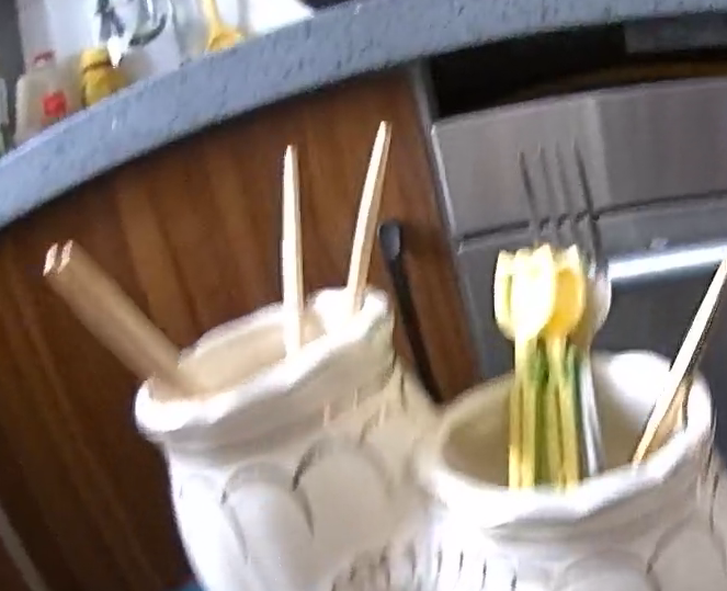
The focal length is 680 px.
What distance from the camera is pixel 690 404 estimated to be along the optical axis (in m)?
0.16

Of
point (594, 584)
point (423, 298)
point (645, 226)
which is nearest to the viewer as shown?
point (594, 584)

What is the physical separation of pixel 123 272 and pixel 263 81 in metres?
0.17

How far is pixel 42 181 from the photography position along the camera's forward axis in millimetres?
436

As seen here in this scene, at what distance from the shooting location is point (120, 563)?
21.48 inches

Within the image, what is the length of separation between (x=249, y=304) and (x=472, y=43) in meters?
0.22

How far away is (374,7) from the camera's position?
36.9cm

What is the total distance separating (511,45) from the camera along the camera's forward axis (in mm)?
444

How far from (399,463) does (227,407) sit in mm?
49

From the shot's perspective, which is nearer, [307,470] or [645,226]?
[307,470]

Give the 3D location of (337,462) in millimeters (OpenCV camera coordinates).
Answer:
(-7, 42, 172)

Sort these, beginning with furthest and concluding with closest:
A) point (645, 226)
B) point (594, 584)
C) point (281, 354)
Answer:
1. point (645, 226)
2. point (281, 354)
3. point (594, 584)

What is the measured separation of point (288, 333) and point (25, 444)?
0.42 m

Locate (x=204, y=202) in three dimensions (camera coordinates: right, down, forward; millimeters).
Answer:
(-108, -65, 447)

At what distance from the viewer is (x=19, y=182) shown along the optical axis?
1.439 feet

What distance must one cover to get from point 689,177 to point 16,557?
64.9cm

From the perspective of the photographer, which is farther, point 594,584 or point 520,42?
point 520,42

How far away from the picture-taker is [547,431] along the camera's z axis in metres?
0.19

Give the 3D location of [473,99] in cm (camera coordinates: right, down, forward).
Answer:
(6.4, -12.9, 42.5)

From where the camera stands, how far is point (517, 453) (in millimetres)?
196

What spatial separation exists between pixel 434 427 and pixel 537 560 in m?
0.06

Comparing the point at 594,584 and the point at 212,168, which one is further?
the point at 212,168

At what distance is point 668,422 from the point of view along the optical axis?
0.17m
